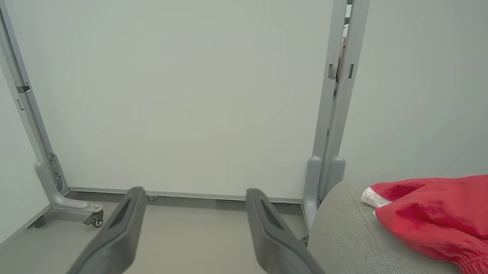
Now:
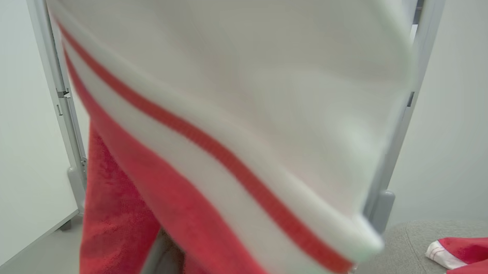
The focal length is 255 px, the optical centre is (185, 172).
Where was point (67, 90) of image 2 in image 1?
[26, 84]
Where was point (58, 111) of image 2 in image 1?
[19, 106]
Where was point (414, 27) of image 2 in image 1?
[348, 6]
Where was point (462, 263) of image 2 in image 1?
[388, 202]
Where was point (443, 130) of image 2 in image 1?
[380, 97]
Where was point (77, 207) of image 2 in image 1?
[49, 202]
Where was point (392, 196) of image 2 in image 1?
[343, 162]
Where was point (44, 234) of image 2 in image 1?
[18, 232]
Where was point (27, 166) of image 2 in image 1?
out of view
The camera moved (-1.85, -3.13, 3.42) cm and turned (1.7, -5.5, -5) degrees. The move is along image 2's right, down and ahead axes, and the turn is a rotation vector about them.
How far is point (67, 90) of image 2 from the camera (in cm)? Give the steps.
In image 1: (26, 84)
Lens distortion: small
Without the rotation = (26, 84) rotated by (-1.7, 5.5, 5) degrees = (67, 85)
Shift in y = 85 - 90 = -5 px, too small to triangulate
Depth: about 89.6 cm
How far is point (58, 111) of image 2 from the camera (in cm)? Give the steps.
In image 1: (19, 106)
Lens distortion: small
Without the rotation = (19, 106) rotated by (-1.7, 5.5, 5) degrees = (58, 105)
Shift in y = 105 - 111 = -6 px, too small to triangulate
Depth: about 83.3 cm
